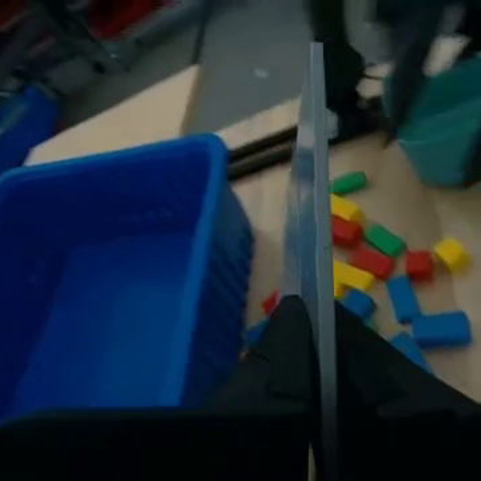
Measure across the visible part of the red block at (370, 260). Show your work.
True size: about 6.0 cm
Opposite edges: (355, 253), (392, 271)
Apparent size = sqrt((392 - 355)^2 + (271 - 253)^2) = 41 px
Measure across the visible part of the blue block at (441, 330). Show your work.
True size: about 6.2 cm
Opposite edges: (413, 334), (469, 327)
Apparent size = sqrt((469 - 413)^2 + (334 - 327)^2) = 56 px
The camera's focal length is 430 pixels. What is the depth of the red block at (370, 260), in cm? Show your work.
Distance = focal length * true size / apparent size = 430 * 6.0 / 41 = 62.9 cm
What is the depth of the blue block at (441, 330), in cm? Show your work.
Distance = focal length * true size / apparent size = 430 * 6.2 / 56 = 47.6 cm
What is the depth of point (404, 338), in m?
0.53
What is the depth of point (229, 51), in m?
2.98
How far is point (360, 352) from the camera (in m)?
0.07
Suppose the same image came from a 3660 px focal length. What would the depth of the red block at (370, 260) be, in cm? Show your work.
Distance = focal length * true size / apparent size = 3660 * 6.0 / 41 = 535.6 cm
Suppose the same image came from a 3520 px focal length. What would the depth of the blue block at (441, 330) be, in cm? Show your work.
Distance = focal length * true size / apparent size = 3520 * 6.2 / 56 = 389.7 cm
